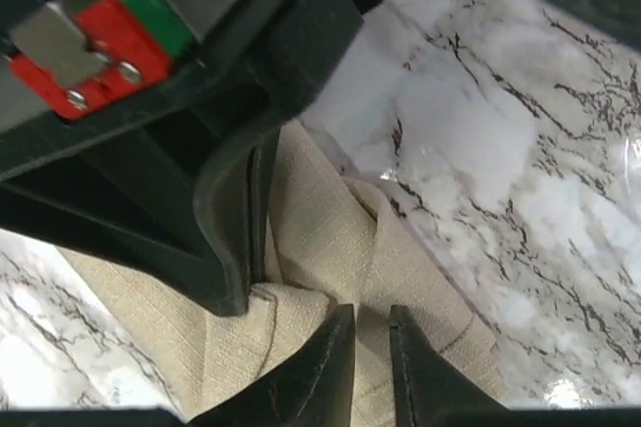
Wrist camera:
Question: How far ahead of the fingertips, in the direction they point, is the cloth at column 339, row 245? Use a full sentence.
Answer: The forward offset of the cloth at column 339, row 245 from the gripper's fingertips along the tool axis is 2.4 centimetres.

